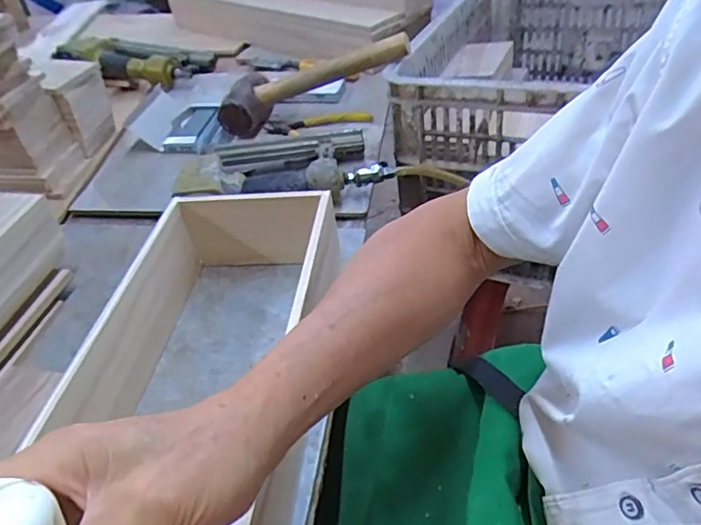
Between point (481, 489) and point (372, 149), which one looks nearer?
point (481, 489)

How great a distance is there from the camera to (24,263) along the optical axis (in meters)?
0.531

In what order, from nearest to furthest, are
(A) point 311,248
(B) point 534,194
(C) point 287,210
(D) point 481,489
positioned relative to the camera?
1. (B) point 534,194
2. (D) point 481,489
3. (A) point 311,248
4. (C) point 287,210

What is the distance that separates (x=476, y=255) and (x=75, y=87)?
0.671 metres

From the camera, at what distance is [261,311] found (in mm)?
546

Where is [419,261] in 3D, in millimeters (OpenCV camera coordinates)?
(42, -1, 330)

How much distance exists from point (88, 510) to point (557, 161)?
0.901ft

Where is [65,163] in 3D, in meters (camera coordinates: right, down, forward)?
(-0.403, -0.141, 0.762)

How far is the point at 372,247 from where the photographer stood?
34.1cm

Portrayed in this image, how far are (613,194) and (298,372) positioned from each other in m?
0.173

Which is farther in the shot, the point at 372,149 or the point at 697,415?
the point at 372,149

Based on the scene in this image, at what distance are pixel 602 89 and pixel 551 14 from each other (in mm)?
920

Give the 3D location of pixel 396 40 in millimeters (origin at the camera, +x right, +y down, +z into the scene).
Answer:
(61, -295, 713)

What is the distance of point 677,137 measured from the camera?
9.22 inches

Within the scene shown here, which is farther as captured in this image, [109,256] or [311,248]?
[109,256]

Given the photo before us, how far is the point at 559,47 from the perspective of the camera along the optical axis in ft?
3.627

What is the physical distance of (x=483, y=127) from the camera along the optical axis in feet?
2.236

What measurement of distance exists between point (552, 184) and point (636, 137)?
0.207ft

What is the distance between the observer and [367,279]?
319 mm

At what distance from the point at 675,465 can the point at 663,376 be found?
0.041m

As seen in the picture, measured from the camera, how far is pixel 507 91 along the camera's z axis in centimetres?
62.9

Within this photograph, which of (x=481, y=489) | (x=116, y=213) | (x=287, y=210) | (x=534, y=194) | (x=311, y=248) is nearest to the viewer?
(x=534, y=194)

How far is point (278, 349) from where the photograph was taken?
0.267m
